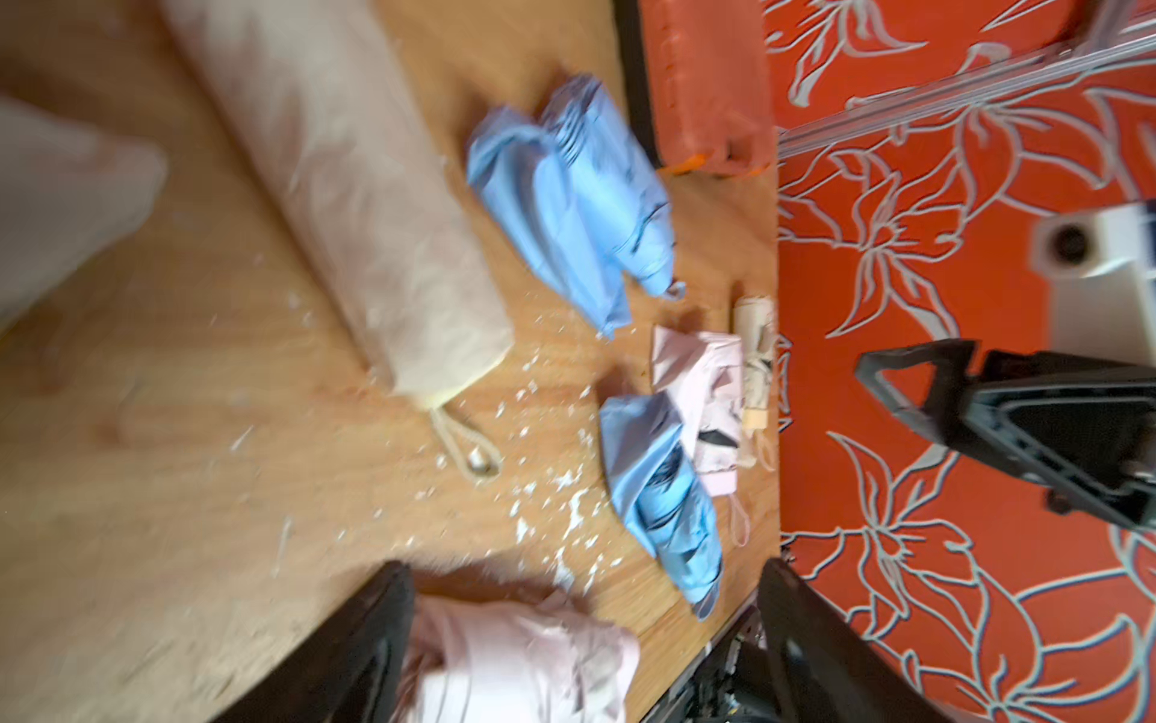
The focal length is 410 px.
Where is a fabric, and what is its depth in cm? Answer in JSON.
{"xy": [660, 498], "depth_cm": 31.6}
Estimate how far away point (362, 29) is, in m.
0.148
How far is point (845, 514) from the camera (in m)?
0.712
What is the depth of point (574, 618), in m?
0.247
